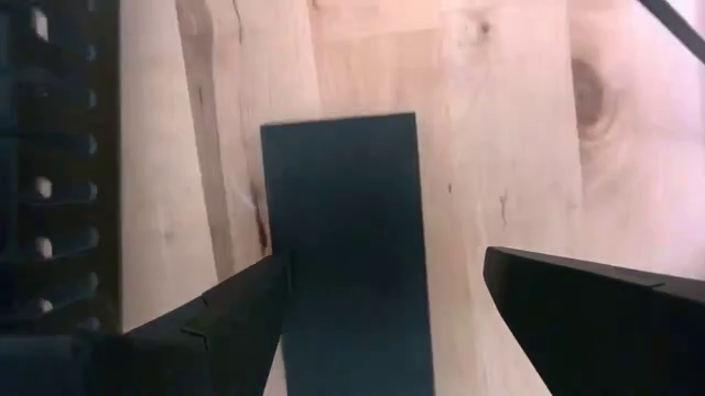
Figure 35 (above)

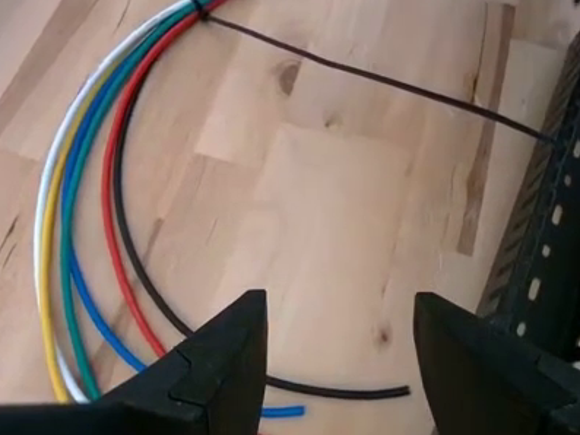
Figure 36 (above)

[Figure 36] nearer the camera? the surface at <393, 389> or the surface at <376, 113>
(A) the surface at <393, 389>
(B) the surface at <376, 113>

(A)

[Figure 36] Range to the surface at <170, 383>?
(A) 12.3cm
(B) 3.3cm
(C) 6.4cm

(C)

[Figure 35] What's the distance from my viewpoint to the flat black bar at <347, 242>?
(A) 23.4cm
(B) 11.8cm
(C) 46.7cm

(B)

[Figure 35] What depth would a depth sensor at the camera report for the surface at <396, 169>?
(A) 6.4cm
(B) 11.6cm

(B)

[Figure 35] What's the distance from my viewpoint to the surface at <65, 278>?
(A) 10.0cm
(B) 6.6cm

(A)

